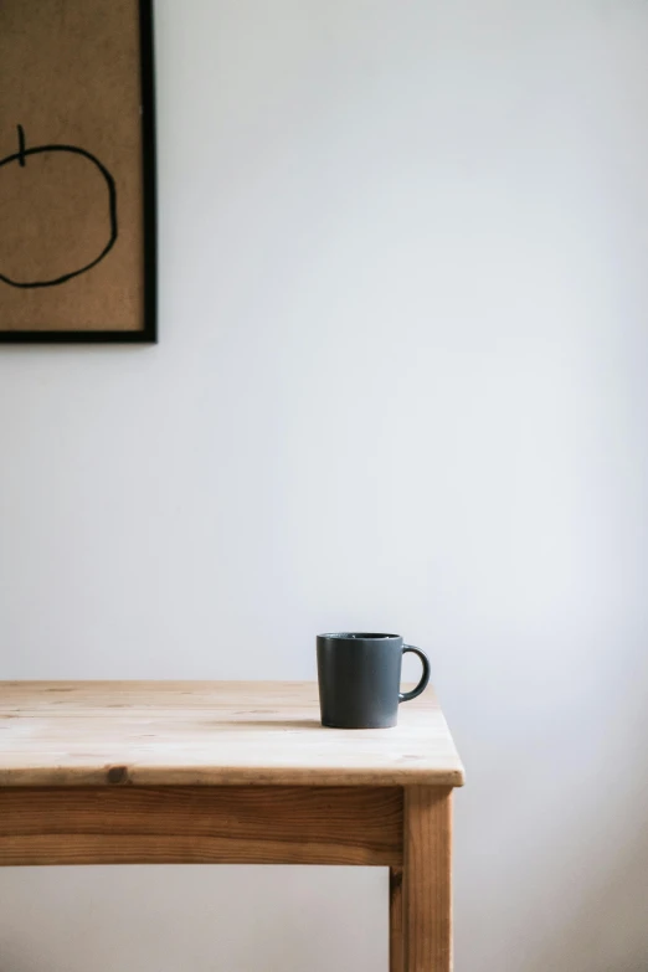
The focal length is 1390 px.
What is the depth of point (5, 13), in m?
1.804
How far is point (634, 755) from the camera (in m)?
1.749
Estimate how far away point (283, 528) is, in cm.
177.4
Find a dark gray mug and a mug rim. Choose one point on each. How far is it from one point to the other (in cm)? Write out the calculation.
Dark gray mug: at (364, 679), depth ≈ 125.7 cm
Mug rim: at (360, 636), depth ≈ 136.2 cm
Gap across the image ≈ 2.8 cm
Depth gap = 136.2 - 125.7 = 10.5 cm
Straight-line distance = √(gap across the image² + depth gap²) = √(2.8² + 10.5²) = 10.9 cm
